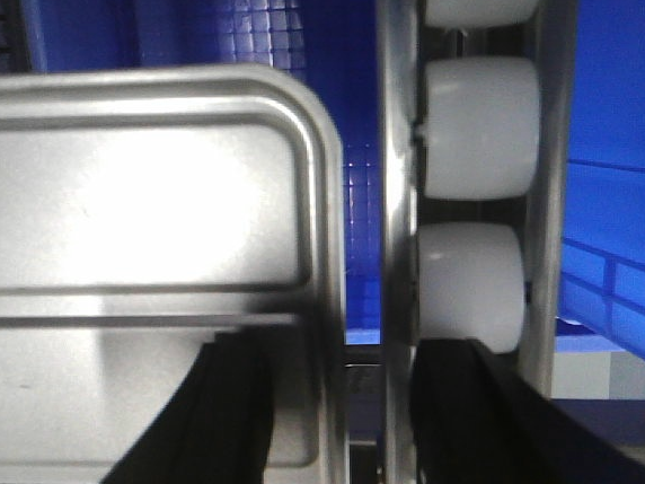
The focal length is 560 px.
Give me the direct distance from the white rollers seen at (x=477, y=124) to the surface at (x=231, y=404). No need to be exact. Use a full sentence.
Going straight from the white rollers seen at (x=477, y=124) to the surface at (x=231, y=404) covers 0.07 m.

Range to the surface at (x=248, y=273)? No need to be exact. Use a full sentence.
The range from the camera to the surface at (x=248, y=273) is 0.11 m.

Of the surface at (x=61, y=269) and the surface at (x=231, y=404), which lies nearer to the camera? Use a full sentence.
From the camera's viewpoint, the closer of the surface at (x=61, y=269) and the surface at (x=231, y=404) is the surface at (x=231, y=404).

